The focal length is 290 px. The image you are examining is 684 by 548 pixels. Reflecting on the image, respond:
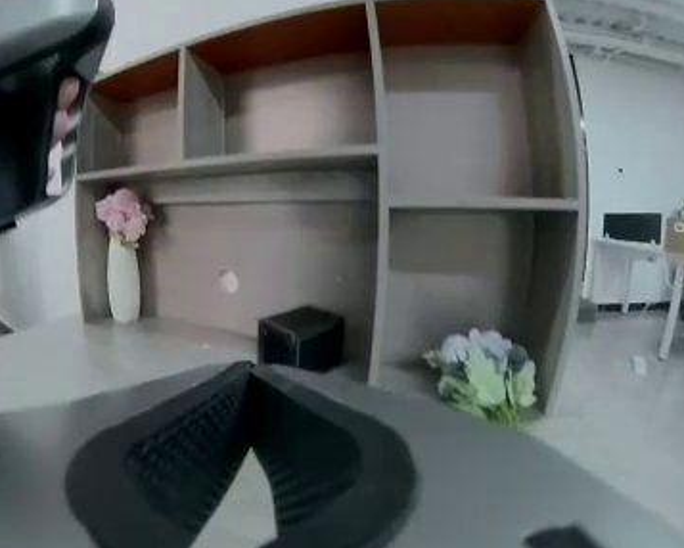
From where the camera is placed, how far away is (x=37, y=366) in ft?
1.005

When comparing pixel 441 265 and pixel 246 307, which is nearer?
pixel 441 265

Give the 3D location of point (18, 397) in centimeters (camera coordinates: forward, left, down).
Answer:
(23.1, 41.8, 20.1)

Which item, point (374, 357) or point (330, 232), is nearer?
point (374, 357)

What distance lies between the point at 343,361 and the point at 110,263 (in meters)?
0.533

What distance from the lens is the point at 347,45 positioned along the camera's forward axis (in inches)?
15.97

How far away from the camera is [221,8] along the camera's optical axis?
0.443m

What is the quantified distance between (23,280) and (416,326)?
1447 millimetres

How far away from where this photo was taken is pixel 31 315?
78.4 centimetres

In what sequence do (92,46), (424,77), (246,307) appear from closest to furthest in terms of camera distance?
(92,46)
(424,77)
(246,307)

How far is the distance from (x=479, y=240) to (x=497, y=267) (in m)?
0.053

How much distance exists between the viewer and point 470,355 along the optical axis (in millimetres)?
393

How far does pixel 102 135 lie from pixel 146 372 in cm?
54.1

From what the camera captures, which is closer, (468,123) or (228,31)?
(228,31)

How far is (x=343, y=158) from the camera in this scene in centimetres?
36.9

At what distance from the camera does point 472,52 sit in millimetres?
409

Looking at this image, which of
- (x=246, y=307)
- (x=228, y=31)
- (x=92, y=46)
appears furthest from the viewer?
(x=246, y=307)

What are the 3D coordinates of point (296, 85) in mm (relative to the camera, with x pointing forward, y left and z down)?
(457, 68, -343)

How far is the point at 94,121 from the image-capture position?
1.413 ft

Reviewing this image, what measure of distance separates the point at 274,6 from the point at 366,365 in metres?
0.725

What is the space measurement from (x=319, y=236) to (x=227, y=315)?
0.260m

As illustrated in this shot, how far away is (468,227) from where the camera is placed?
0.477m

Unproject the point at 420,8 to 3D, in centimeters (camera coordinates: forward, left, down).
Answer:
(31.6, -13.6, -35.6)
